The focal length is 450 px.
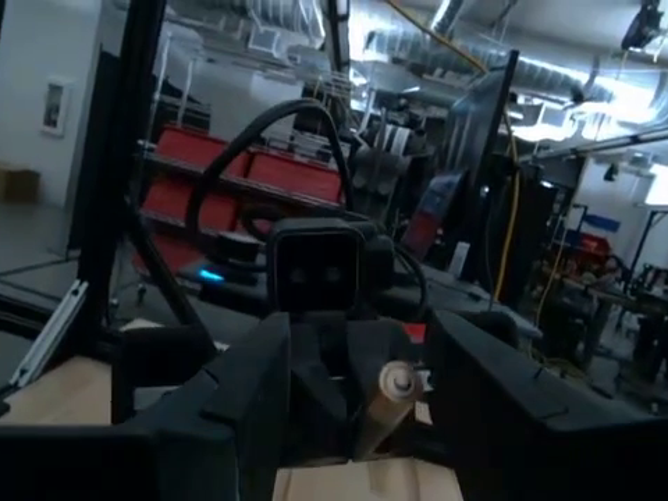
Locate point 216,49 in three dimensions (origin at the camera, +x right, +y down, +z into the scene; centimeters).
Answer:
(-121.4, -206.6, 458.7)

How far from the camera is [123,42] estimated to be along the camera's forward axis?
21.98 inches

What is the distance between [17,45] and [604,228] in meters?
6.411

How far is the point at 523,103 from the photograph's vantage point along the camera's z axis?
4.724 m

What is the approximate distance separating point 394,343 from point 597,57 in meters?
4.819

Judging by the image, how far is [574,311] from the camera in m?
4.475

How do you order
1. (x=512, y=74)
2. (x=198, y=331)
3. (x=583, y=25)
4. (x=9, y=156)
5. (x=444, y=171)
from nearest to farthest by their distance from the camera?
(x=198, y=331) < (x=512, y=74) < (x=444, y=171) < (x=583, y=25) < (x=9, y=156)

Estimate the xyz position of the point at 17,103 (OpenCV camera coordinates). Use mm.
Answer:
(-3243, -1504, 4414)

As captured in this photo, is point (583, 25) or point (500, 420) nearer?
point (500, 420)

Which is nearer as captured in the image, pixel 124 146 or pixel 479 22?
pixel 124 146

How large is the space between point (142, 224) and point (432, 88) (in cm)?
456.4

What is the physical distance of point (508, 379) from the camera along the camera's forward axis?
72 mm

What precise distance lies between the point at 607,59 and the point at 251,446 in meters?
4.946

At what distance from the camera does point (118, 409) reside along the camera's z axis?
186mm

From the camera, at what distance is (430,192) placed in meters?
1.156

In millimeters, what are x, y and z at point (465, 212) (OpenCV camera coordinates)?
(288, -84, 1023)

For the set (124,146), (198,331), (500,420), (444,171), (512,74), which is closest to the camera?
(500,420)

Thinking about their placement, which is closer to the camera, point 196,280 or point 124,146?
point 124,146

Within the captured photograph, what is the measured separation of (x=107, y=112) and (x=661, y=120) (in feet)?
15.952

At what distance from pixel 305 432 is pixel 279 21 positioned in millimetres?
4715

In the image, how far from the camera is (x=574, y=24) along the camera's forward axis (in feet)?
12.473

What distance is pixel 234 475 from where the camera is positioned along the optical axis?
62 mm

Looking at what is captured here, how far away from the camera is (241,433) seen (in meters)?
0.064
